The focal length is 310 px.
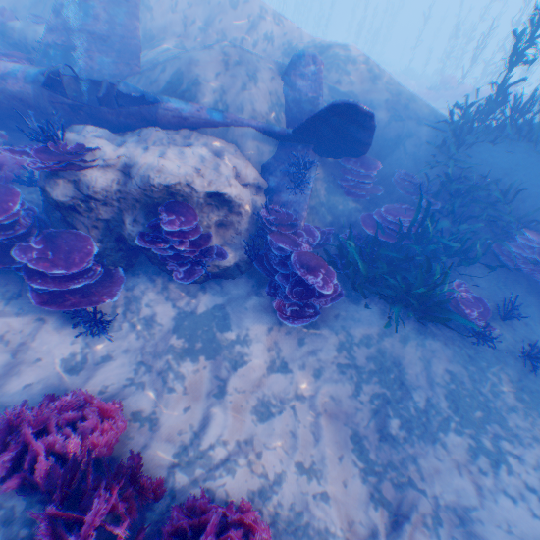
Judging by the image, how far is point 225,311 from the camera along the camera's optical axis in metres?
6.37

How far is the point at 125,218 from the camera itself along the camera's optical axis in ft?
19.4

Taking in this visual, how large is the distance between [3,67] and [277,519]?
411 inches

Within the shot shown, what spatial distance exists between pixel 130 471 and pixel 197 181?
4.74 metres

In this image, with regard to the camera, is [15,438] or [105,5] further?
[105,5]

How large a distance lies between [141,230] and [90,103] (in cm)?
439

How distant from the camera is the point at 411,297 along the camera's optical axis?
20.8ft

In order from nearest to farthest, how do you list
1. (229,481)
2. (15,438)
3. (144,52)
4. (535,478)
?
(15,438)
(229,481)
(535,478)
(144,52)

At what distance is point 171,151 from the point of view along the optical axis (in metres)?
6.27

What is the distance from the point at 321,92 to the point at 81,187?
621 centimetres

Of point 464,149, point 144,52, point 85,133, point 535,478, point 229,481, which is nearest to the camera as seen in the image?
point 229,481

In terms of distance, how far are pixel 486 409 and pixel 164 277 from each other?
6513 millimetres

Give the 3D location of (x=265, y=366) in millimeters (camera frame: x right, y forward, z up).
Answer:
(-76, 5815, -1826)

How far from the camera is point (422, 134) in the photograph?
9.27 metres

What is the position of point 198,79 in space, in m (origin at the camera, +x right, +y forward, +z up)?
(-1.68, 7.80, 4.53)

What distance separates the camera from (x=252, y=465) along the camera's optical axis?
14.4 feet

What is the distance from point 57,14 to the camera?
9.24 m

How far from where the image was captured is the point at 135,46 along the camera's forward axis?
935cm

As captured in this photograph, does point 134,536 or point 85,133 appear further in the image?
point 85,133

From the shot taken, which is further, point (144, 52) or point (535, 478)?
point (144, 52)

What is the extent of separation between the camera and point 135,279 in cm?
644

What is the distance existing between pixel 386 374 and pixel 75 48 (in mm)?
11493

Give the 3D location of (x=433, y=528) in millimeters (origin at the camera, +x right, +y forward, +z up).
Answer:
(2263, 4095, -3578)
